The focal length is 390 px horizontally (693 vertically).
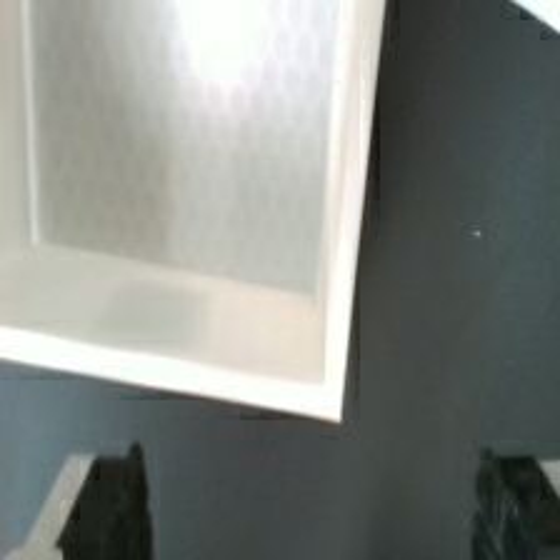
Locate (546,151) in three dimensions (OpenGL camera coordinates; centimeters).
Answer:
(8.8, 2.3, -13.3)

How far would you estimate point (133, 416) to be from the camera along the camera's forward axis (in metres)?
0.150

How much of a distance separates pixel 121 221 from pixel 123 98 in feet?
0.076

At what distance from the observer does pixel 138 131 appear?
0.131 meters

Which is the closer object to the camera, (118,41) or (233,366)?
(233,366)

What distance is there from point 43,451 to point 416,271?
14.5 cm

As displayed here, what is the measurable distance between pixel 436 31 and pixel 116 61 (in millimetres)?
102

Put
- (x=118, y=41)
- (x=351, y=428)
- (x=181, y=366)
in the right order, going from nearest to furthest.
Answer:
(x=181, y=366) → (x=118, y=41) → (x=351, y=428)

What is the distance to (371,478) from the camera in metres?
0.154

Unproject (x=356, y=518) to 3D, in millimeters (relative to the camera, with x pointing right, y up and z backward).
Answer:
(29, -54, -157)

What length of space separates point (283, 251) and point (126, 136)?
0.057 m

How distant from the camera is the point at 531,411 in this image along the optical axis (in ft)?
0.488

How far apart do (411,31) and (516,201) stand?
0.050 m

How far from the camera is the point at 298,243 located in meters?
0.137

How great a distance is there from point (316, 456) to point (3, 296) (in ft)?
0.350

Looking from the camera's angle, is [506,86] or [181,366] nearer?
[181,366]

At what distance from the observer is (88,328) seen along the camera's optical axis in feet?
0.349

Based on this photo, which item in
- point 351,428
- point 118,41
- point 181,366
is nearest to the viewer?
point 181,366

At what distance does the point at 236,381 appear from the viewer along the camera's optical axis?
10.0 cm

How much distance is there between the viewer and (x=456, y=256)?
5.47 inches

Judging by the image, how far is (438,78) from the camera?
129 millimetres

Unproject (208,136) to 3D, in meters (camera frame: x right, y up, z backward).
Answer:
(-0.025, 0.026, -0.131)

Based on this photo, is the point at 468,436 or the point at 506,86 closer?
the point at 506,86
